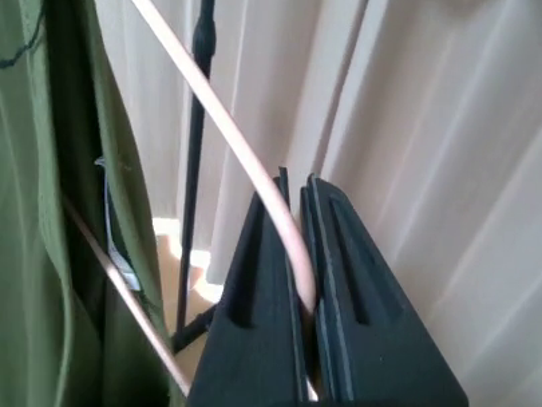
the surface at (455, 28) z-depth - 53.9 cm
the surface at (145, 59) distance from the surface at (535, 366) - 93.8 cm
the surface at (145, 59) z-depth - 94.4 cm
